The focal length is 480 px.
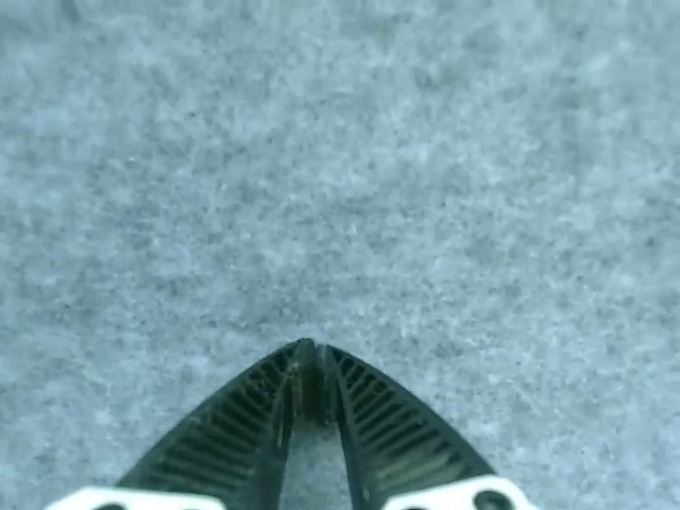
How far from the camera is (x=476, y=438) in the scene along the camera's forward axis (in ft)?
0.45

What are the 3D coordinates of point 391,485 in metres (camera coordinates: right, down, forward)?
(0.007, 0.041, 0.085)

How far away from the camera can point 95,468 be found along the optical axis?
13.2cm

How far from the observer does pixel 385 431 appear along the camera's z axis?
97 mm

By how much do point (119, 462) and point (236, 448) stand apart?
59mm

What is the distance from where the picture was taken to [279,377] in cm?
11.3

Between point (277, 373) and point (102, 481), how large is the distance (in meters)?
0.06

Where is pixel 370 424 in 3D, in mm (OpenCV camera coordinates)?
(4, 35, 100)

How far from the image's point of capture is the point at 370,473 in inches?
3.47

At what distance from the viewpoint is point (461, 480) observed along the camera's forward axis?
8.5 centimetres

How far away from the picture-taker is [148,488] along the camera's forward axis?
8.4 cm

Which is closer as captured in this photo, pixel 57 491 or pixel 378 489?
pixel 378 489

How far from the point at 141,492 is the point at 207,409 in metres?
0.02

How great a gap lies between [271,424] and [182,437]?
0.02 meters

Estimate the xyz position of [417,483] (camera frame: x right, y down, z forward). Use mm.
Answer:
(11, 40, 85)

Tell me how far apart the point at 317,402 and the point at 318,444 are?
0.01 meters

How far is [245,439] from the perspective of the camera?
96 mm

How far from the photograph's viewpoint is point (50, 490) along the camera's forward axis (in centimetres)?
13.0
